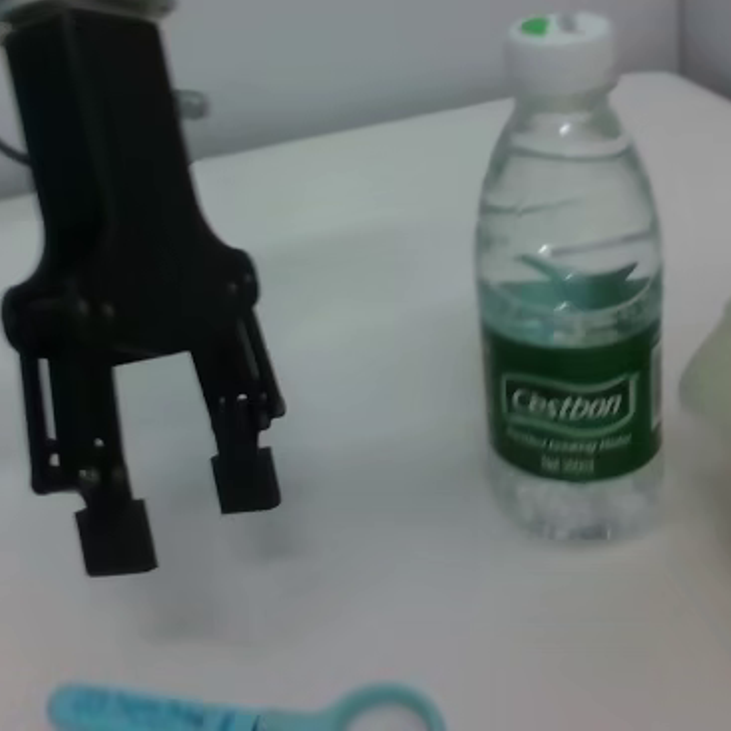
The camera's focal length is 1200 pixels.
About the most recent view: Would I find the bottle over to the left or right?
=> right
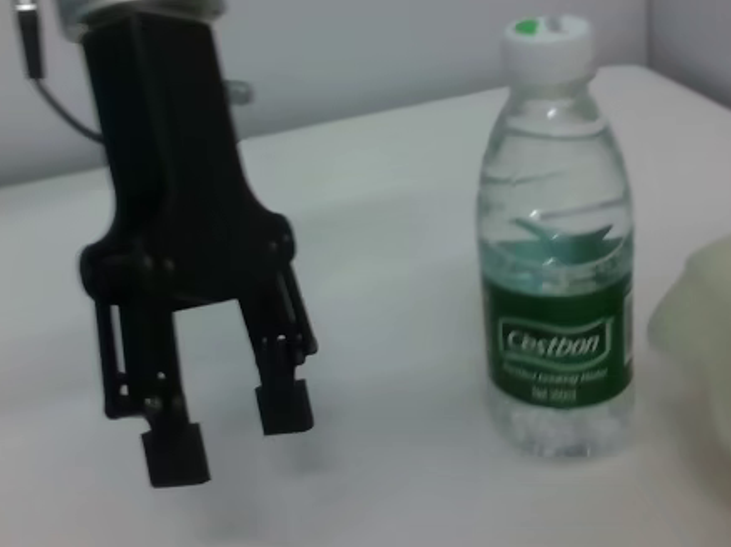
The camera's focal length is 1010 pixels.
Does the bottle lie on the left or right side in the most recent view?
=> right
